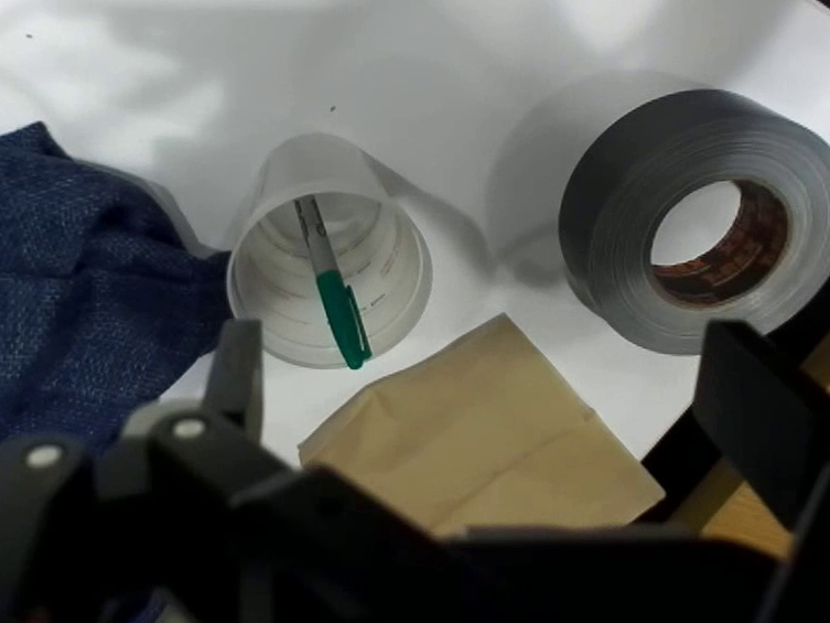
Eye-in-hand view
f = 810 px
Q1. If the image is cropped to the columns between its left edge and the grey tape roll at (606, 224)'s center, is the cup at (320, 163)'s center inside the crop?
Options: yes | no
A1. yes

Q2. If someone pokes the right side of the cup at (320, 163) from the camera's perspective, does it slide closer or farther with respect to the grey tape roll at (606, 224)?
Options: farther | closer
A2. farther

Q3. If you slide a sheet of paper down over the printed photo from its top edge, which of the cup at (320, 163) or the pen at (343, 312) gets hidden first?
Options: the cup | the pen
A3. the cup

